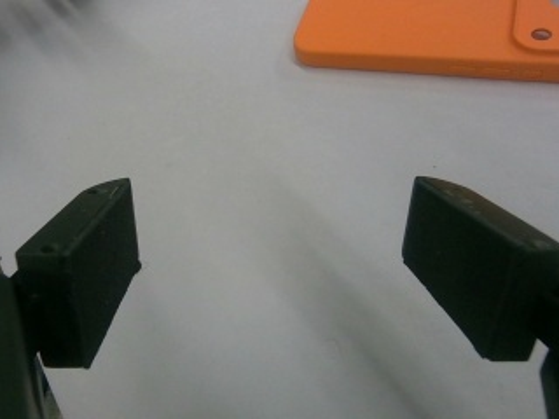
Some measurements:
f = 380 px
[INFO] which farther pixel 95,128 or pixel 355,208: Pixel 95,128.
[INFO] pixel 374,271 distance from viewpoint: 6 in.
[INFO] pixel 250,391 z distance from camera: 6 in.
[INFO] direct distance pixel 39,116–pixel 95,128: 2 in.
